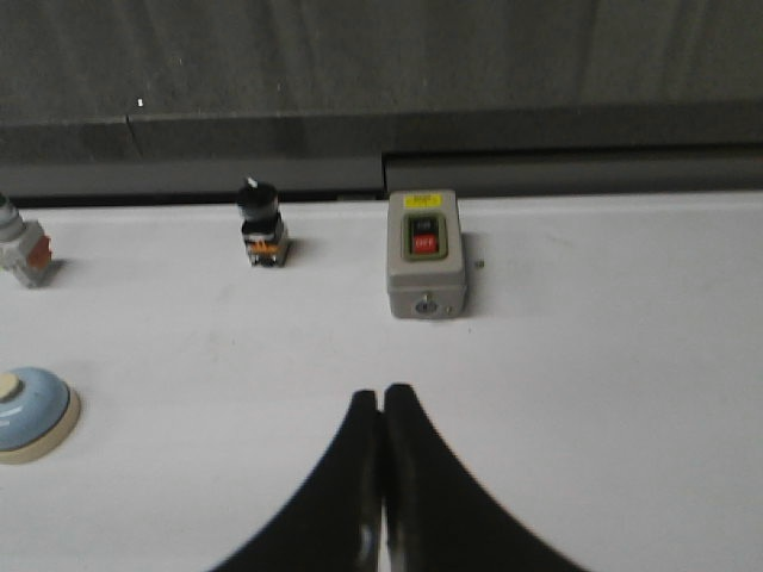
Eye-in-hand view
the grey switch box width (real): 2.2 in.
